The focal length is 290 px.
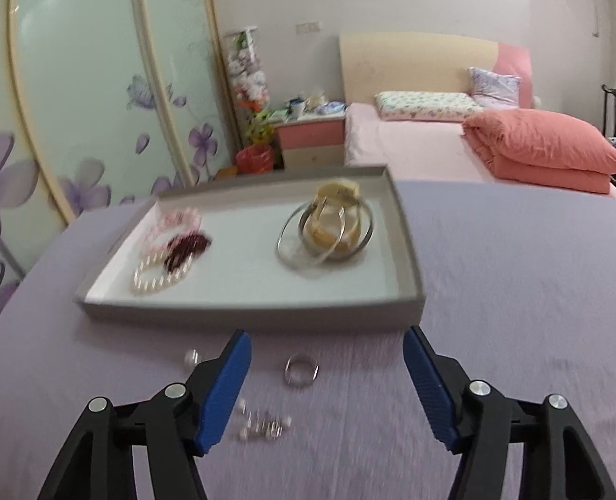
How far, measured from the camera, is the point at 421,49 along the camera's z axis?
1.51m

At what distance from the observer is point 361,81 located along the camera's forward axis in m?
1.74

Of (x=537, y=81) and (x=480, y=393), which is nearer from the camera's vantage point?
(x=480, y=393)

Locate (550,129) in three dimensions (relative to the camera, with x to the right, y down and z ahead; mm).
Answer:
(934, -488, 745)

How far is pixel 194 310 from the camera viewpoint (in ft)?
0.63

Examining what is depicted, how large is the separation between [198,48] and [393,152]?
1473mm

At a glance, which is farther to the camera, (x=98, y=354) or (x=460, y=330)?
(x=98, y=354)

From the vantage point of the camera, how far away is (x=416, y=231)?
27.1 cm

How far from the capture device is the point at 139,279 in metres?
0.27

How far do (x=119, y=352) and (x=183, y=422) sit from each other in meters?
0.20

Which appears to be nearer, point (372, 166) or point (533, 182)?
point (372, 166)

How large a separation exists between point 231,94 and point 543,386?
2315mm

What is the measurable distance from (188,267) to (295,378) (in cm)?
16.4

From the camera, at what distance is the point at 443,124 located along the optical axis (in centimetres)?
141.0

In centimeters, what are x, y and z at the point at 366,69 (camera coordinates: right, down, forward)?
(38.5, -126.2, 168.3)

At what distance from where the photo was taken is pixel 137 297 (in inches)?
10.06

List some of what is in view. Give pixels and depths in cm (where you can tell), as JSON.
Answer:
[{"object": "silver ring", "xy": [302, 370]}, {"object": "grey tray", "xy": [253, 313], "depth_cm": 18.5}]

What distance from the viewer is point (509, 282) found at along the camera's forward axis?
0.654ft
